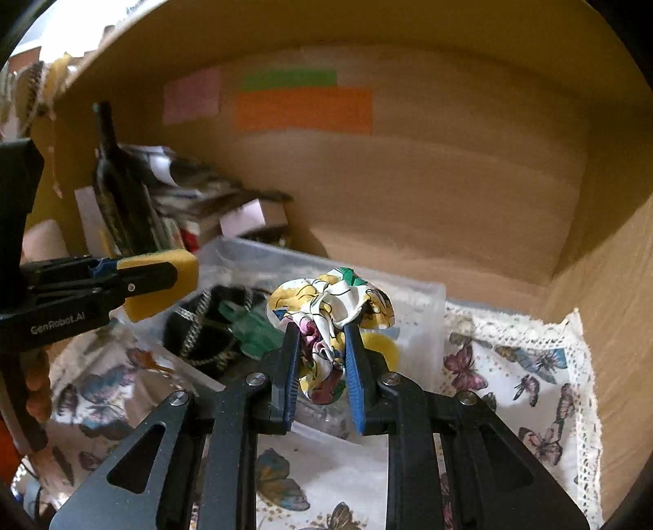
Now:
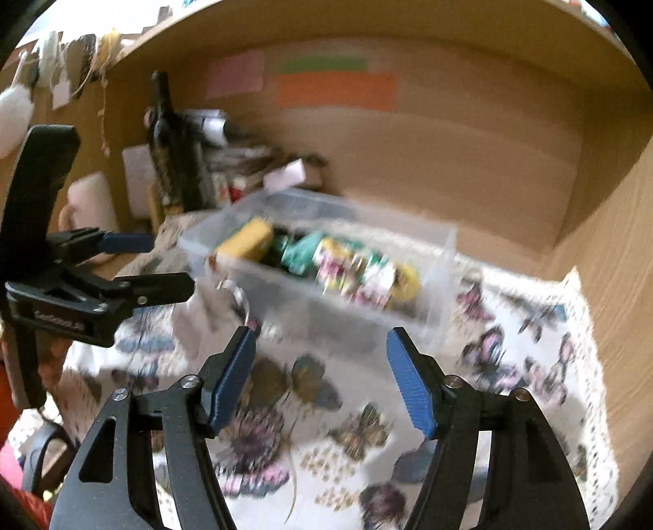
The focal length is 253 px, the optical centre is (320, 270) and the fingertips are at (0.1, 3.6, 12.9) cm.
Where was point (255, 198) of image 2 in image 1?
[211, 246]
